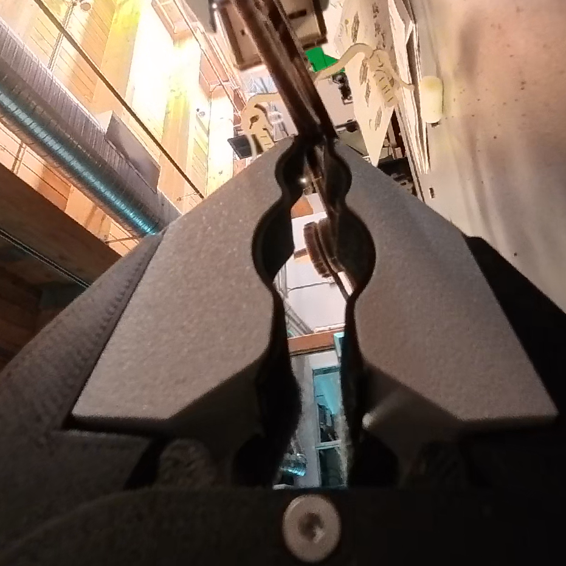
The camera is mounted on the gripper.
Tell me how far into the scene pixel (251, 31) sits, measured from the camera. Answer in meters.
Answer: 0.127 meters
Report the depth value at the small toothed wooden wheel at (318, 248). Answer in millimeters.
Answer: 148 millimeters
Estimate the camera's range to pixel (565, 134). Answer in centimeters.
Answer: 7.3 centimeters
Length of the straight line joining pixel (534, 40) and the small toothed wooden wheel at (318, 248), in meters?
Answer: 0.086 meters
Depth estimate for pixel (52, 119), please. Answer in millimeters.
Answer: 2907 millimeters
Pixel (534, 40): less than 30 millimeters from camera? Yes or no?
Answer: no
